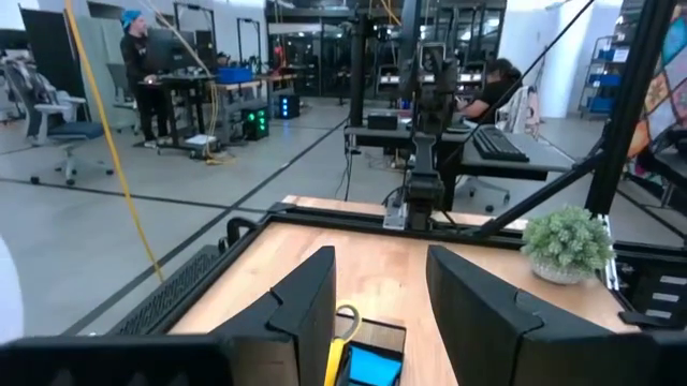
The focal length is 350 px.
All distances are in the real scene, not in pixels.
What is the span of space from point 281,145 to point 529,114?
3289mm

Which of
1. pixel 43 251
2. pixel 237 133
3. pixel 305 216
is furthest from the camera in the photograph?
pixel 237 133

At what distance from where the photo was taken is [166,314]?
53.5 centimetres

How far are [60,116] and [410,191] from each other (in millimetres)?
4093

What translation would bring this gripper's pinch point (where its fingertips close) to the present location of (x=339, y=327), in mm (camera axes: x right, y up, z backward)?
(-20, -174, -400)

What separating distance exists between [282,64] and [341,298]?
18.095 feet

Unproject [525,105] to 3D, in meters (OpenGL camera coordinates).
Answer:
(1.457, 0.741, -2.810)

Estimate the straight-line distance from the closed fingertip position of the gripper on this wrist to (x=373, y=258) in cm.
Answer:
63.6

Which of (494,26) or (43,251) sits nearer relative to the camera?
(43,251)

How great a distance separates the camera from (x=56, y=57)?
377.9 centimetres

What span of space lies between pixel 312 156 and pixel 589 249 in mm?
4114

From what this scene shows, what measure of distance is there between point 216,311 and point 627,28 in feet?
21.481

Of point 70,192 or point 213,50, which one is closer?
point 70,192

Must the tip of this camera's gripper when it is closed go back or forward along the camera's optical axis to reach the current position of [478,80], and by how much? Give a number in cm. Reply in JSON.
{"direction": "forward", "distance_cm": 48.0}

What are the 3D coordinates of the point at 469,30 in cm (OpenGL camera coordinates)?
(170.8, 230.3, -478.1)

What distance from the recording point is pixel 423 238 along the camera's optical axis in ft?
2.664

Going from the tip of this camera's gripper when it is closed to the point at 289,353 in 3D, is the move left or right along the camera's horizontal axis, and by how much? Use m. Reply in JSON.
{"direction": "left", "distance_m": 0.019}

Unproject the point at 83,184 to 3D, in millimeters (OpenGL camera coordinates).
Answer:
(-2612, 116, -3412)

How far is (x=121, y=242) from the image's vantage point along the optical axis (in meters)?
2.435

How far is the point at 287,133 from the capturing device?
18.609ft

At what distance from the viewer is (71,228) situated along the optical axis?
258.8cm

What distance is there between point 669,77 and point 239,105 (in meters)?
5.036

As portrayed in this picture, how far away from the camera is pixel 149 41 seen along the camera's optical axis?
12.851 ft

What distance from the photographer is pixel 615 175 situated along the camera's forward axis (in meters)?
0.679

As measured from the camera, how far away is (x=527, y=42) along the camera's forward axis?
4899 mm

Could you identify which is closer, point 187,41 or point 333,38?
point 187,41

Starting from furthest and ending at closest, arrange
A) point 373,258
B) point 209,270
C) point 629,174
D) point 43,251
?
point 629,174 → point 43,251 → point 373,258 → point 209,270
